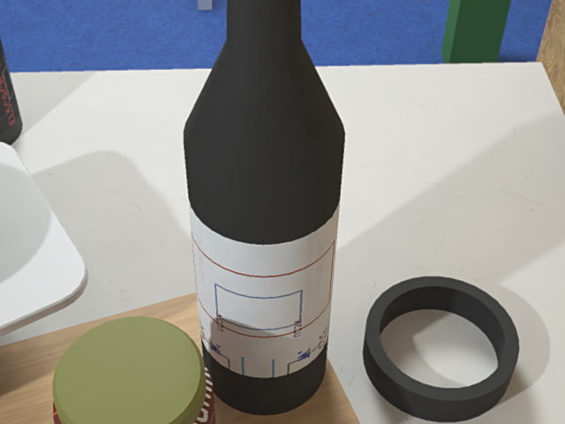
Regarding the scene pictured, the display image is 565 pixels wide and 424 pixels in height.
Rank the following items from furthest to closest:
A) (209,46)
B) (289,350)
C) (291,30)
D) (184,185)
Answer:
(209,46)
(184,185)
(289,350)
(291,30)

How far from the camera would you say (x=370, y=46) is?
93.17 inches

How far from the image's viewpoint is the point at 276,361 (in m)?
0.47

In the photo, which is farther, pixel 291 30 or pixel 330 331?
pixel 330 331

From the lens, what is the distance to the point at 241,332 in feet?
1.50

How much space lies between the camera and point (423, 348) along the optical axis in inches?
21.60

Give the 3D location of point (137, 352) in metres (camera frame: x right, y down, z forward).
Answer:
(-0.066, 0.064, 0.396)

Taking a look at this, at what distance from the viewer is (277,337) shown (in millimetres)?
458

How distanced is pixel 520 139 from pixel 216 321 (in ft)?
1.12

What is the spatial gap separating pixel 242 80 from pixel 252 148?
3.0 centimetres

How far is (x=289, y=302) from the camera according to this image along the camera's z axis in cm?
43.9

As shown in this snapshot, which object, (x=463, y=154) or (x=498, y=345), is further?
(x=463, y=154)

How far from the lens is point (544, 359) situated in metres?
0.54

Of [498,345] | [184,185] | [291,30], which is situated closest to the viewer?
[291,30]

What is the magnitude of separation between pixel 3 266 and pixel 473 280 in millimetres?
304

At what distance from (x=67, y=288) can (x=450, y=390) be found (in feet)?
0.74

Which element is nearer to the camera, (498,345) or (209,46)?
(498,345)

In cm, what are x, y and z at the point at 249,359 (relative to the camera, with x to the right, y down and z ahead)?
(-1.8, 8.1, 47.3)

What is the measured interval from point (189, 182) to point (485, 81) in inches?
16.20

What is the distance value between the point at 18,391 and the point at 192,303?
12.1 centimetres

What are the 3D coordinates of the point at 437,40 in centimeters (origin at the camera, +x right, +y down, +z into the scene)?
(42.7, -47.3, 239.1)

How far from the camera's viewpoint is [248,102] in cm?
36.5

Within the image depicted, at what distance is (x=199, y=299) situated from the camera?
0.47 m
